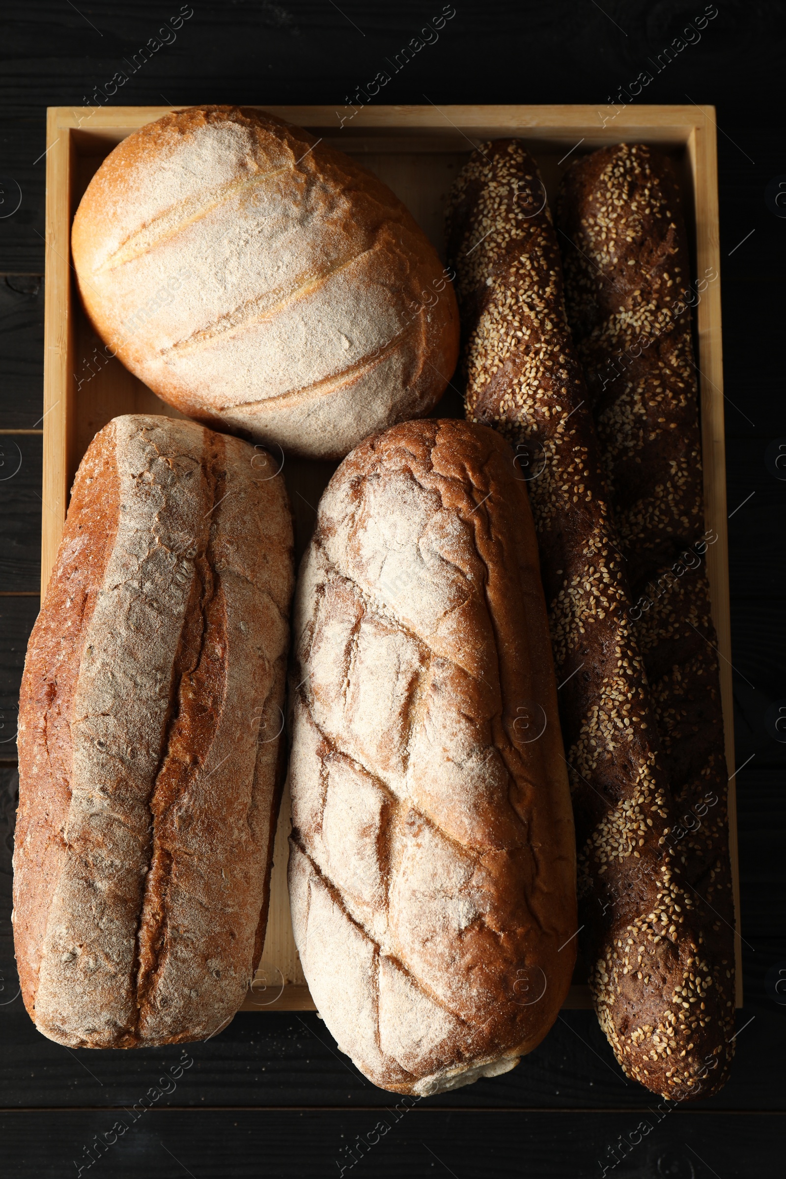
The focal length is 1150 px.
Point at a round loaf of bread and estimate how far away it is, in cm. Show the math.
Position in the image: (263, 280)
Edge pixels: (97, 174), (439, 393)
Apparent size = √((439 - 97)² + (393 - 174)²) = 406 px
True size ≈ 17.8 cm
Distance = focal length · true size / apparent size = 1150 · 17.8 / 406 = 50.4 cm
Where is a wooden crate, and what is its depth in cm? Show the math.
Position in the image: (423, 189)
Edge pixels: (42, 585), (579, 111)
Apparent size = √((579 - 42)² + (585 - 111)²) = 716 px
True size ≈ 34.5 cm
Distance = focal length · true size / apparent size = 1150 · 34.5 / 716 = 55.4 cm
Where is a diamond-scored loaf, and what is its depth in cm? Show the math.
Position in the image: (430, 765)
Edge pixels: (421, 421), (435, 1091)
Apparent size = √((435 - 421)² + (1091 - 421)²) = 670 px
True size ≈ 27.2 cm
Distance = focal length · true size / apparent size = 1150 · 27.2 / 670 = 46.7 cm
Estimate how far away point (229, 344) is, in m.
0.499
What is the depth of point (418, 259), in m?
0.516
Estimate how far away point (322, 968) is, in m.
0.479
